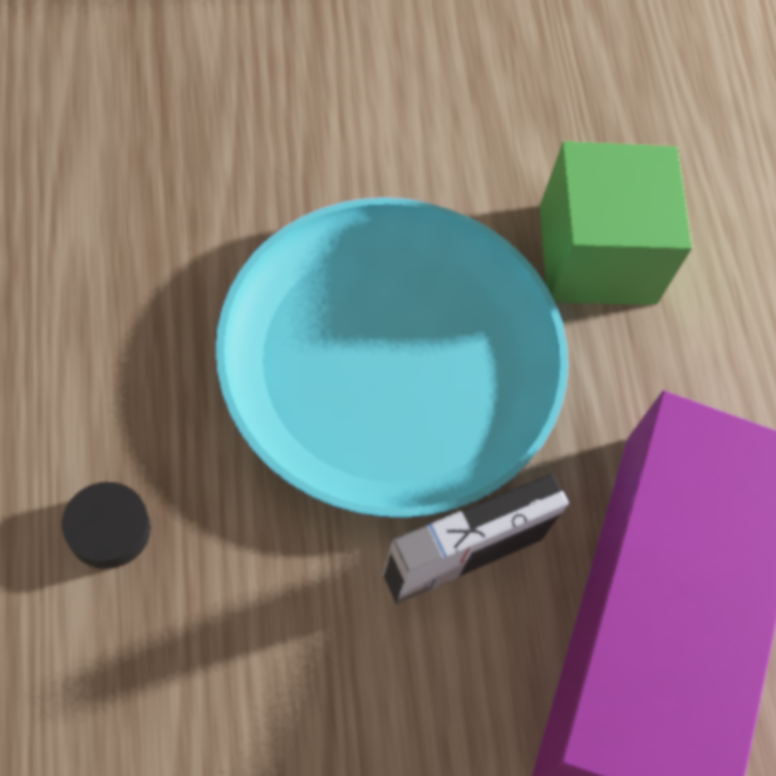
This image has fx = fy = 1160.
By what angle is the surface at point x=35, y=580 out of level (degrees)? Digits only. 0
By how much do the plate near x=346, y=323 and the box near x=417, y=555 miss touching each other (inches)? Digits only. 0.4
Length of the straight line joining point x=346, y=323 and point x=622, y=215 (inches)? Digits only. 4.8
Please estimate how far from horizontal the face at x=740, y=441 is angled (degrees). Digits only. 0
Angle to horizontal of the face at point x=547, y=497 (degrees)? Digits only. 0
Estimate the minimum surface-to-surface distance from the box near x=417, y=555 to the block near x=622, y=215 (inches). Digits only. 3.8
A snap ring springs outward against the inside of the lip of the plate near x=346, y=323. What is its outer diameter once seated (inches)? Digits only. 5.4
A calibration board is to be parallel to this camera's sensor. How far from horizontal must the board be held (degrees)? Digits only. 24
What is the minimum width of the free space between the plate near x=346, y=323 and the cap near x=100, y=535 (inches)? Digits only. 1.7
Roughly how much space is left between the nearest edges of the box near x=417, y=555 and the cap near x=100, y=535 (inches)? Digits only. 3.5
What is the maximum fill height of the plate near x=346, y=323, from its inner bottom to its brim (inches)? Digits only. 0.5
